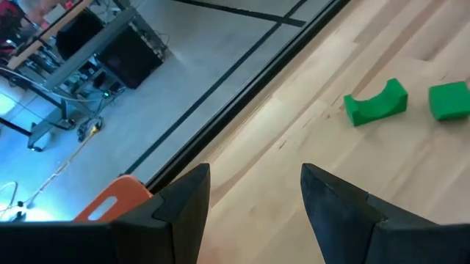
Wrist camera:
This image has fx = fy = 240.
Question: Would the green block near (385, 105) remain out ahead of the end effector after it moves 40 centimetres forward? True or false?
Answer: False

Question: Quick one: lateral offset from the jaws to the green block near (385, 105)? Report lengths in cm.
Answer: Right by 16.5 centimetres

